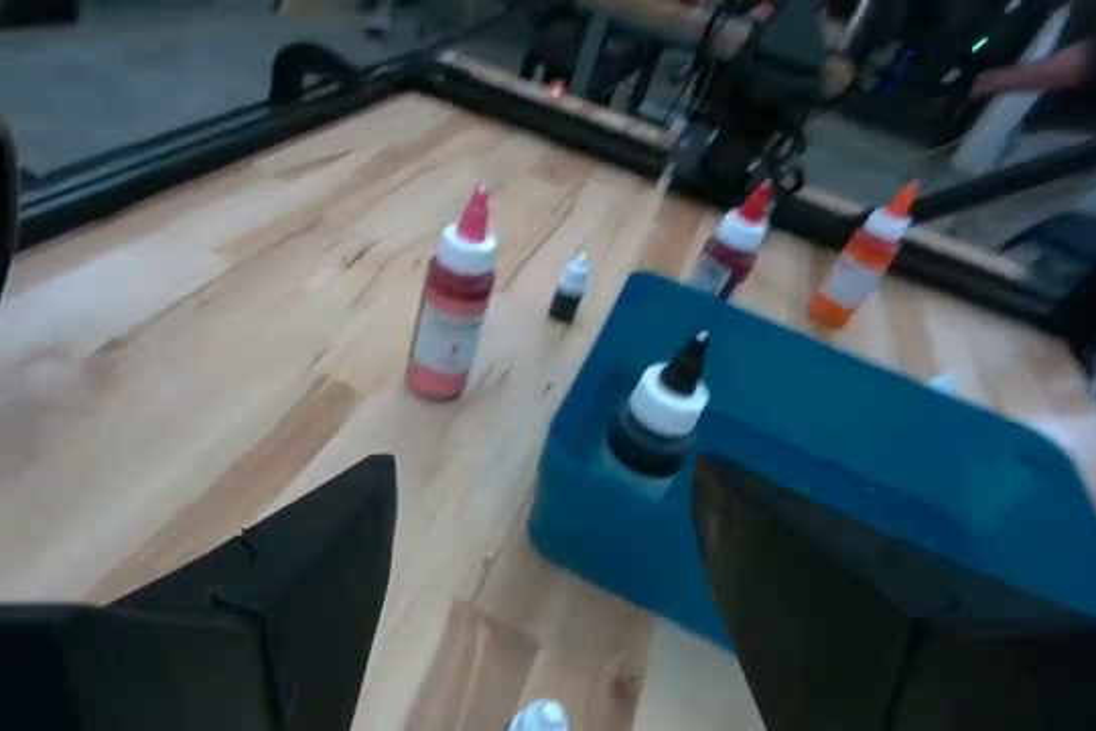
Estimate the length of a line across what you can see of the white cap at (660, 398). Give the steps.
True span ≈ 2.6 cm
Endpoints: (637, 386), (698, 418)
Span in the image = √((698 - 637)² + (418 - 386)²) = 69 px
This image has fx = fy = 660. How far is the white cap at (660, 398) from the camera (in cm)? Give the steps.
Distance = focal length · true span / span in the image = 660 · 2.6 / 69 = 24.9 cm
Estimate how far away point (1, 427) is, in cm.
28.8
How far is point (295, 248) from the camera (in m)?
0.453
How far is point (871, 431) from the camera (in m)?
0.391
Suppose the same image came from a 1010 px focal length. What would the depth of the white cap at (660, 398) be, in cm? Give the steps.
Distance = focal length · true span / span in the image = 1010 · 2.6 / 69 = 38.1 cm
